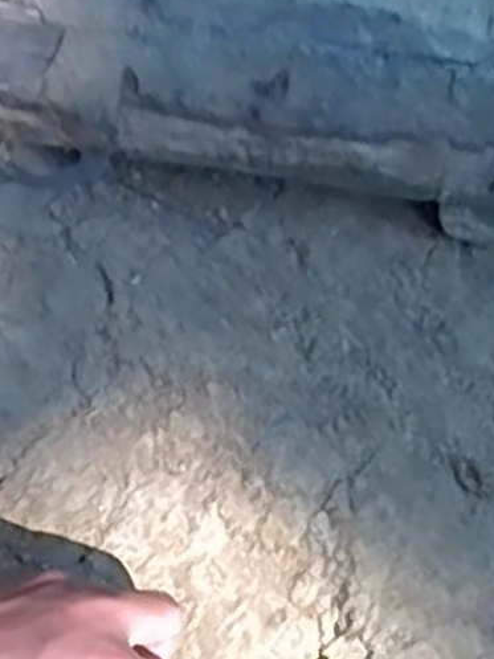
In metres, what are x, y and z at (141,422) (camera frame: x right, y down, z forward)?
(-0.053, 0.047, 0.511)

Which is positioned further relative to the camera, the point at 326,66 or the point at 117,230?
the point at 117,230

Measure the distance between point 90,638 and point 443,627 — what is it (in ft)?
0.59

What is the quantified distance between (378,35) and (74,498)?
0.25 meters

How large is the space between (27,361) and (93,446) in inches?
2.25

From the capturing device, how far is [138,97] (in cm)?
49.2

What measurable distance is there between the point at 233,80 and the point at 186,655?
26.7 cm

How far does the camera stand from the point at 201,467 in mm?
506

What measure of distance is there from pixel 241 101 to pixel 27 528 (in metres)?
0.23

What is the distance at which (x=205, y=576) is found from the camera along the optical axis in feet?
1.58

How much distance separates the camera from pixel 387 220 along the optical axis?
56.3 centimetres

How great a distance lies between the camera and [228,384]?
0.52 meters

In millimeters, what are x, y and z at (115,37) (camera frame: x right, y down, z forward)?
(-60, -131, 475)

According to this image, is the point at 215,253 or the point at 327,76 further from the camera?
the point at 215,253

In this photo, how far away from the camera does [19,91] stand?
19.39 inches

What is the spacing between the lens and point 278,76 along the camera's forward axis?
0.48 m

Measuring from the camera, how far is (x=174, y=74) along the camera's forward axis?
48.5cm

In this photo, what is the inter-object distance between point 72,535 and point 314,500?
0.391 feet

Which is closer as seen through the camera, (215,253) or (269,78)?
(269,78)

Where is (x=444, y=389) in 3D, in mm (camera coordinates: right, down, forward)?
(100, 31, 535)

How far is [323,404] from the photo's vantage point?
1.725 ft
